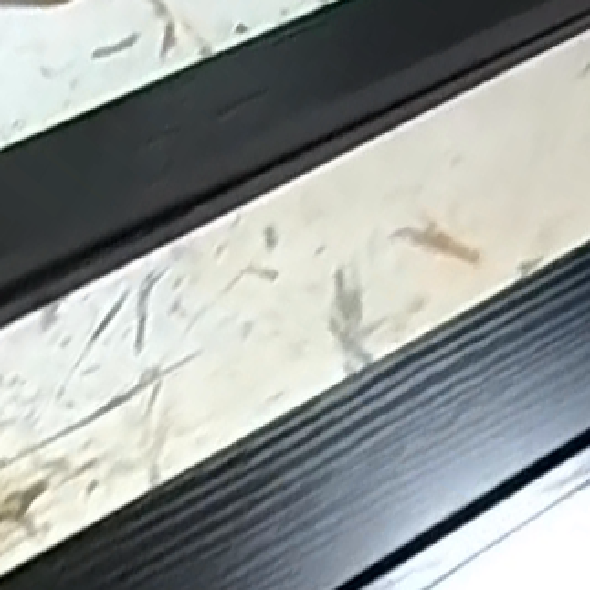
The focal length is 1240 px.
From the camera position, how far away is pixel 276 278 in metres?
0.541

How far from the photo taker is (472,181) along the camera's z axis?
561 millimetres

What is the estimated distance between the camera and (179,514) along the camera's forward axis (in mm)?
388

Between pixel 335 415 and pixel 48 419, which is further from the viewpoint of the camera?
pixel 48 419

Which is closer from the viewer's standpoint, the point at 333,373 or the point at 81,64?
the point at 333,373

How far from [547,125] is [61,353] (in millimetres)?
244

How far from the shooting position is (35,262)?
0.555 m

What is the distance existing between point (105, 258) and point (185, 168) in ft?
0.173

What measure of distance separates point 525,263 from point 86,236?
0.632 feet

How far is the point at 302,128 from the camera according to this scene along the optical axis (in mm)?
575

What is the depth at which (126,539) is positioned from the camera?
38.4 centimetres

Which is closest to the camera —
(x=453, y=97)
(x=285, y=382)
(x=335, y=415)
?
(x=335, y=415)

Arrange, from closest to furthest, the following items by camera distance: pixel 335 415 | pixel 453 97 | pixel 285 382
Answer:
pixel 335 415, pixel 285 382, pixel 453 97

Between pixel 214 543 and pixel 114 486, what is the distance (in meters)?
0.113

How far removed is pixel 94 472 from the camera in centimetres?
49.9

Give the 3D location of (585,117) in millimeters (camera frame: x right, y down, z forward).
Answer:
(139, -84, 585)

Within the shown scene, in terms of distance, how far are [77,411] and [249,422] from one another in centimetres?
7.0

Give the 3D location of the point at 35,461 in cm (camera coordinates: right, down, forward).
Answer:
(-10.0, 6.4, 50.3)

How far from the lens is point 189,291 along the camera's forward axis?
54.4 centimetres

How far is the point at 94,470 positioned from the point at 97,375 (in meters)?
0.042

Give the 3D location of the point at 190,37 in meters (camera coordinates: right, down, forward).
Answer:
(-0.053, -0.130, 0.625)

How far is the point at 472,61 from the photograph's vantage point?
60.9 centimetres
